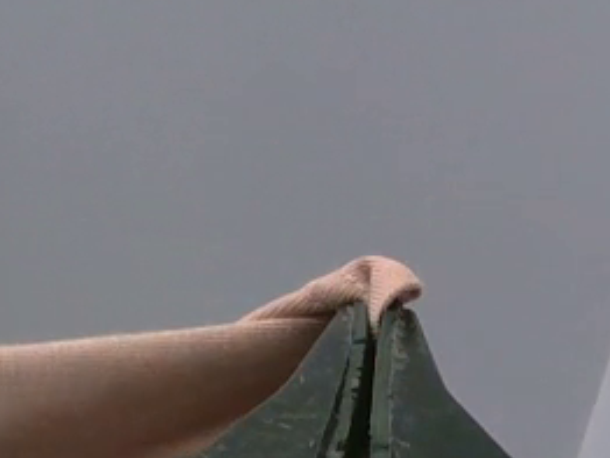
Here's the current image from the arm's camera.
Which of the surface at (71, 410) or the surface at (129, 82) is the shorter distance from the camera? the surface at (71, 410)
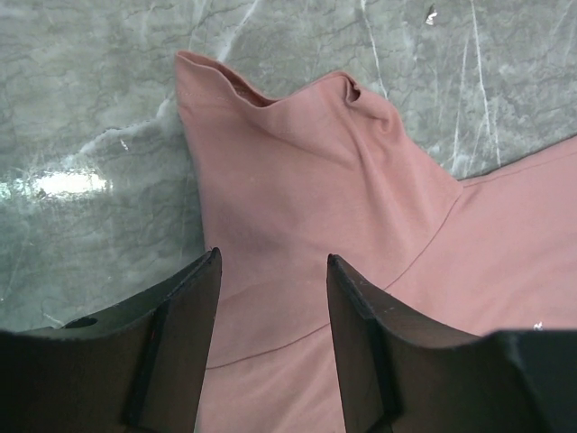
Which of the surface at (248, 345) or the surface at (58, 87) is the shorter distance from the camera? the surface at (58, 87)
